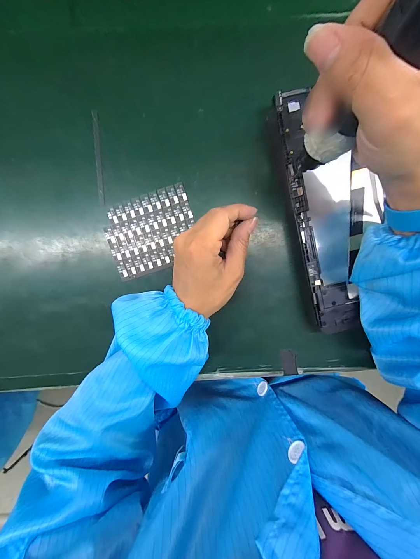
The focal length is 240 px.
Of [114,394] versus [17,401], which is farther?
[17,401]

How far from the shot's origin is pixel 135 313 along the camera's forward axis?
229 mm

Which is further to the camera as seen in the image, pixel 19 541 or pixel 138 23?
pixel 138 23

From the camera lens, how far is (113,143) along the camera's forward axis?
0.262 meters

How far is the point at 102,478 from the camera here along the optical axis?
21.0 cm

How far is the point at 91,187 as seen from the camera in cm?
26.5

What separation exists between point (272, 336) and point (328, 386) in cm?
13.4

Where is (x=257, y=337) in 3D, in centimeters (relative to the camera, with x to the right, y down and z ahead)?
(5.7, 7.0, 28.5)

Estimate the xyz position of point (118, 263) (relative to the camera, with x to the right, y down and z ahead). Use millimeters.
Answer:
(-104, -18, 272)

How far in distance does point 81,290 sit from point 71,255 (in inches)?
1.62

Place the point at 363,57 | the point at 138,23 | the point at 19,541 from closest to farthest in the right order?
the point at 363,57 < the point at 19,541 < the point at 138,23

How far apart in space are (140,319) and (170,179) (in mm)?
157

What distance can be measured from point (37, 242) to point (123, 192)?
0.115 metres

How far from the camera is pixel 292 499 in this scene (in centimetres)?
17.0

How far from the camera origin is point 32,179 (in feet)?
0.874

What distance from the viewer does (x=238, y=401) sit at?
1.042 feet

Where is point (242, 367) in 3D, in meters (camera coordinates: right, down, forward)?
(0.040, 0.107, 0.288)

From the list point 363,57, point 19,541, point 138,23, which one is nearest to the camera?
point 363,57

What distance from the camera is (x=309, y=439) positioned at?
0.227 m

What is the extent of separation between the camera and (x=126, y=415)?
0.230m

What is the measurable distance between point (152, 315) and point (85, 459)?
0.151m

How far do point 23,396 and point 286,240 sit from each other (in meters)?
0.702
